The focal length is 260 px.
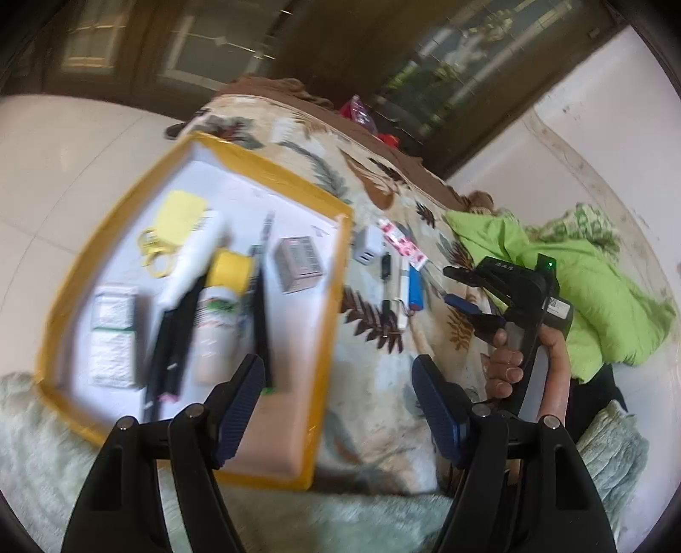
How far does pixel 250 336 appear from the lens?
0.722 ft

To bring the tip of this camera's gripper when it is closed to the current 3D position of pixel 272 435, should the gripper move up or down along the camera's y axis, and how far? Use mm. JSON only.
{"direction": "down", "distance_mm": 91}

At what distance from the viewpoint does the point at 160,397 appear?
0.15 meters

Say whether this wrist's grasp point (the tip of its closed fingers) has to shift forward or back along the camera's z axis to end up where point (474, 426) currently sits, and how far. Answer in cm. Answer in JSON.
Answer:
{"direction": "back", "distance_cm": 6.3}

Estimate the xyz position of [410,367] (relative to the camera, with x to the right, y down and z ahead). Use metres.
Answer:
(0.093, 0.105, 0.320)

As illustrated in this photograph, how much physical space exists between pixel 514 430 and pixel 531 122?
1.37 m

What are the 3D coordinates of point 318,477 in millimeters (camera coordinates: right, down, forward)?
(-18, 173, 191)

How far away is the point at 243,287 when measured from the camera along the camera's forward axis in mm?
208

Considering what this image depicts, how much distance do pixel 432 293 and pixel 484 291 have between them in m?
0.19

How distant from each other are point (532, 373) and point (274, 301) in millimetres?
250

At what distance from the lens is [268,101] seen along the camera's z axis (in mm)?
437

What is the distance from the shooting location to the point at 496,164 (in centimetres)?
99.5

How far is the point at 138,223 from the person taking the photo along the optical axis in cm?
19.8

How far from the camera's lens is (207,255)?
0.20m

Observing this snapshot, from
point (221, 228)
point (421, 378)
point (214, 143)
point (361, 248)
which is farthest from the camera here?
point (361, 248)

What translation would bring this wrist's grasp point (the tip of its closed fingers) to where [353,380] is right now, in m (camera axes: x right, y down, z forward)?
(0.017, 0.065, 0.137)

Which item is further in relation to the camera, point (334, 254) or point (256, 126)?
point (256, 126)

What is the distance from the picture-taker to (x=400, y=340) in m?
0.33

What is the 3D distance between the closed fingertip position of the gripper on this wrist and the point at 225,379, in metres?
0.10

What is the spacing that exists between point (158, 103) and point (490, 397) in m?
1.42

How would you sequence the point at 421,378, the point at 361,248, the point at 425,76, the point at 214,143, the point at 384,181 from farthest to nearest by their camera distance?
the point at 425,76, the point at 384,181, the point at 361,248, the point at 214,143, the point at 421,378

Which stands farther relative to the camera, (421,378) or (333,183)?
(333,183)

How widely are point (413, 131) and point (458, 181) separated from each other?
1.175 ft

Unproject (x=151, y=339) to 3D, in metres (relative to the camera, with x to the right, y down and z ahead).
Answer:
(-0.151, 0.043, 0.170)

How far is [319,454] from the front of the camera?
0.675 ft

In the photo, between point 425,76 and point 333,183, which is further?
point 425,76

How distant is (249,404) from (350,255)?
286 mm
